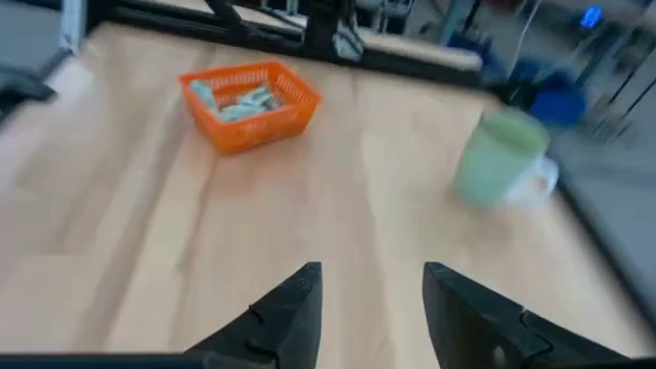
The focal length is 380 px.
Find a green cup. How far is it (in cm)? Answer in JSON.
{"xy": [502, 159], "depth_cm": 43.2}
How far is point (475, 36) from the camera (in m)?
3.011
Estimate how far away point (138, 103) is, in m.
0.482
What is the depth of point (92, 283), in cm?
31.5
